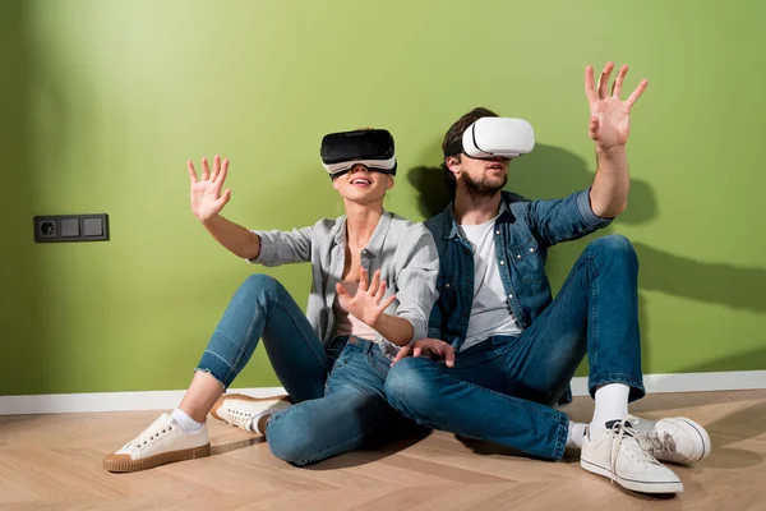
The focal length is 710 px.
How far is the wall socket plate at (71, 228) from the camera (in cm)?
233.6
